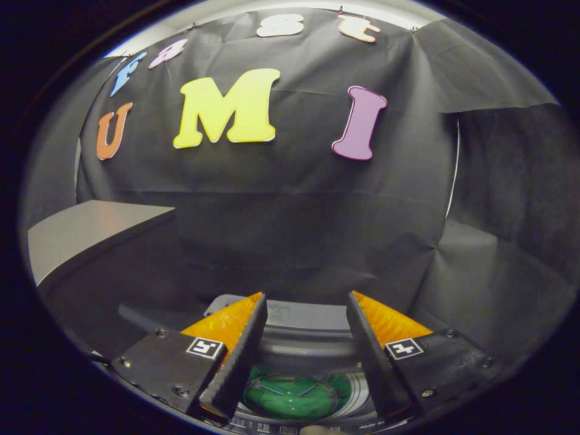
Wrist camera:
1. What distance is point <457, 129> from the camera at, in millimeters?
406
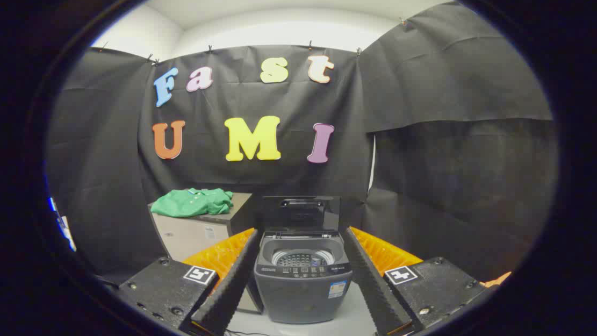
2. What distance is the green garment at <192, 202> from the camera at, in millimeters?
582
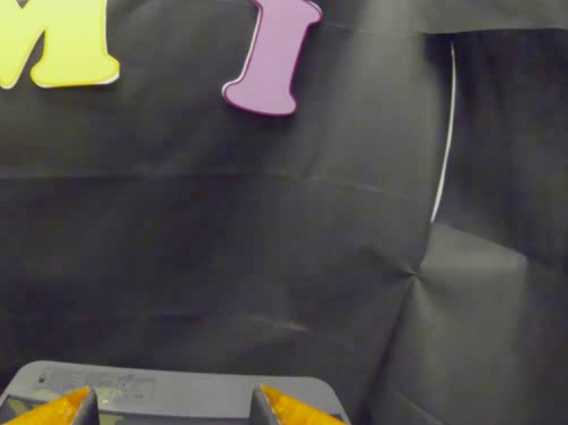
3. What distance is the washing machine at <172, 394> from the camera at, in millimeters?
313
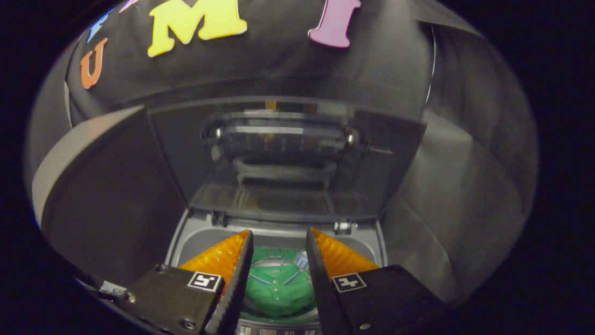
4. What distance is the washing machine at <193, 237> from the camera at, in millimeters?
255
